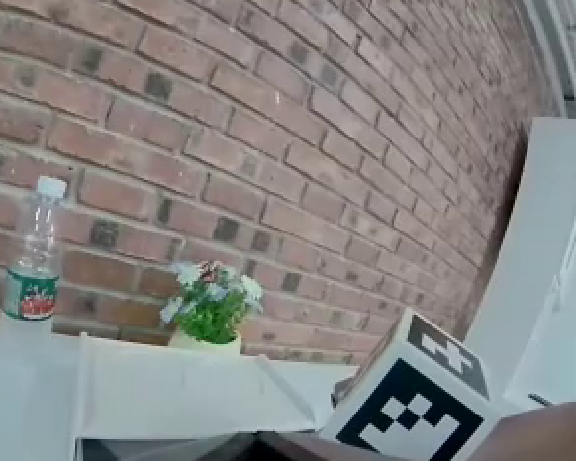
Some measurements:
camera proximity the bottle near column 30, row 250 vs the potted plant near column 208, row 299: bottle
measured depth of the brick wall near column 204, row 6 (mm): 425
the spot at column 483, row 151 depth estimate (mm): 1020
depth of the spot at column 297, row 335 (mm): 657
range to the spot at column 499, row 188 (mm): 1168
